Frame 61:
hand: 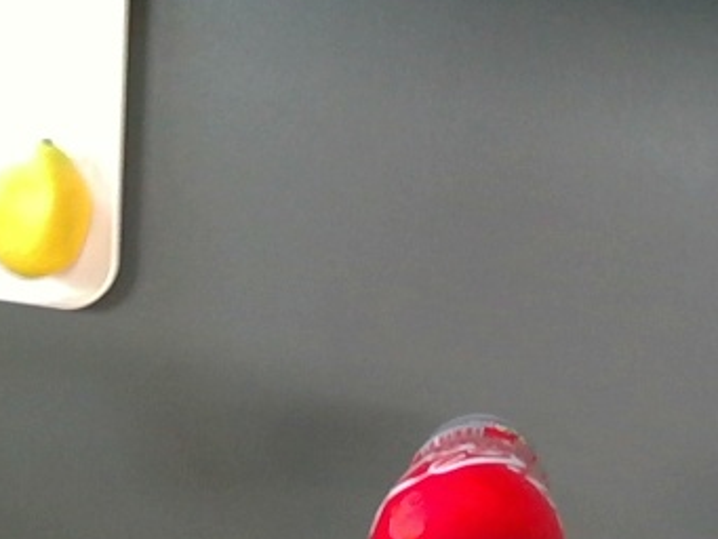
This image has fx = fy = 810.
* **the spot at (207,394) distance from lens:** 55.8 cm
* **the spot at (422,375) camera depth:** 52.6 cm
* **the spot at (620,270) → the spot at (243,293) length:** 24.3 cm
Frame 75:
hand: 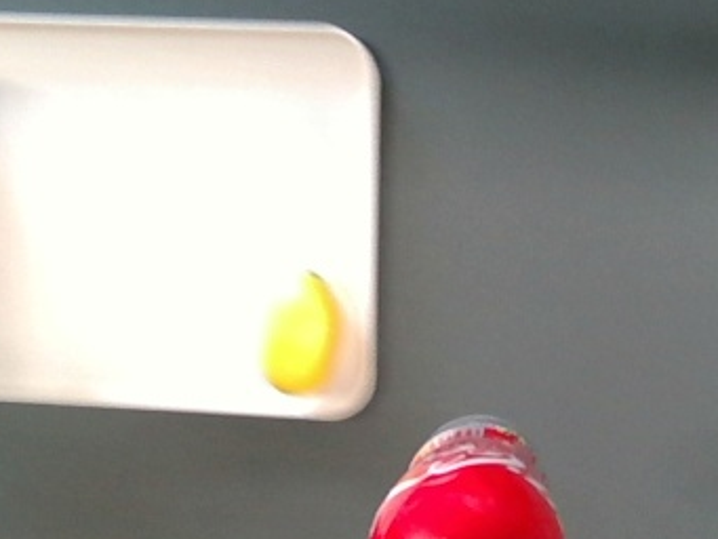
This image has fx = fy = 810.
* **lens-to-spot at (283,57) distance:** 58.1 cm
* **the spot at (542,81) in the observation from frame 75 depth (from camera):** 54.5 cm
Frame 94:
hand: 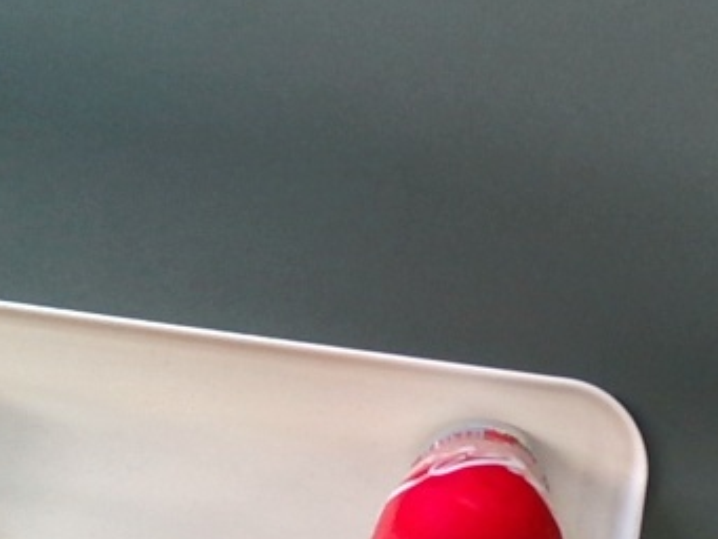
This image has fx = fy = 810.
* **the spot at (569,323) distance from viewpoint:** 31.5 cm
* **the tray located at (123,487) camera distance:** 34.1 cm
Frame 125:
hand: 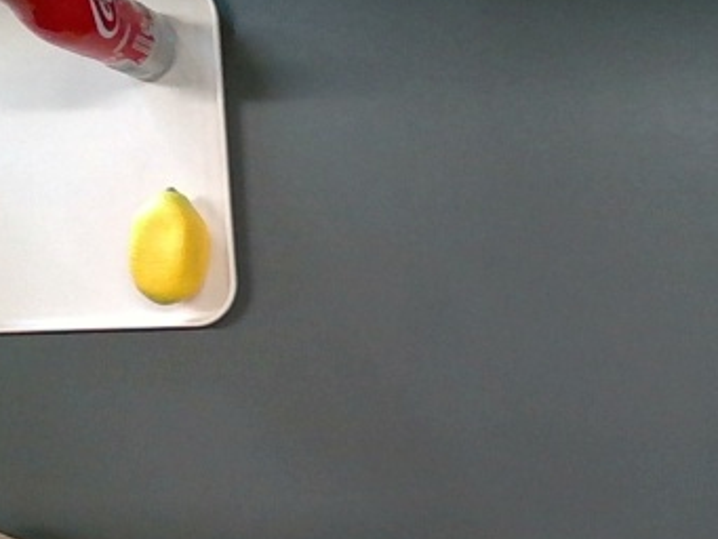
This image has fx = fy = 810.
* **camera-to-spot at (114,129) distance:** 68.9 cm
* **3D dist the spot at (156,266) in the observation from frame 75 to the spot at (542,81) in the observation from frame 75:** 30.0 cm
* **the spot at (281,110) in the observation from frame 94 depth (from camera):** 35.1 cm
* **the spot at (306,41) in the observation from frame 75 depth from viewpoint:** 57.6 cm
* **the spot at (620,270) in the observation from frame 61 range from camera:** 49.5 cm
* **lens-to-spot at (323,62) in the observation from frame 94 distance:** 35.1 cm
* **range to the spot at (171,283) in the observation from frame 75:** 61.2 cm
